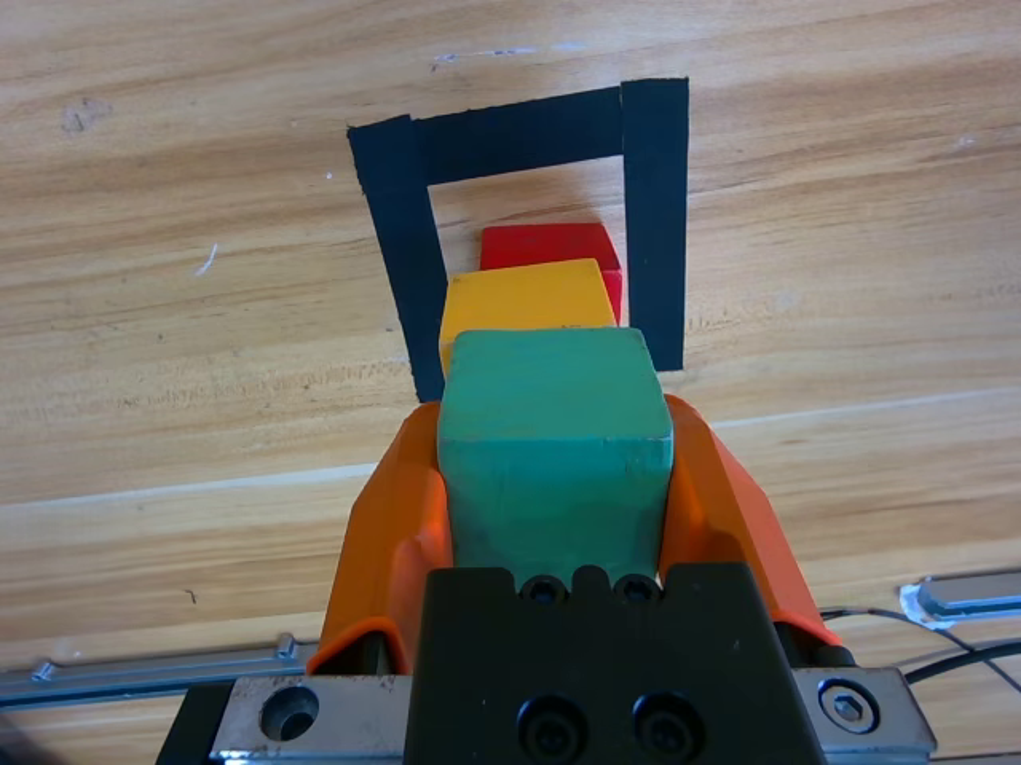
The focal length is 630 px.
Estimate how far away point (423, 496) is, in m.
0.107
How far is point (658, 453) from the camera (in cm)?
10.8
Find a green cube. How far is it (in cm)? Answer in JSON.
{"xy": [554, 431], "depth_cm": 10.9}
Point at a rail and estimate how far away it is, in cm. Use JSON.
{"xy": [142, 671], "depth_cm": 33.0}
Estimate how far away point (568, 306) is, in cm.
15.0
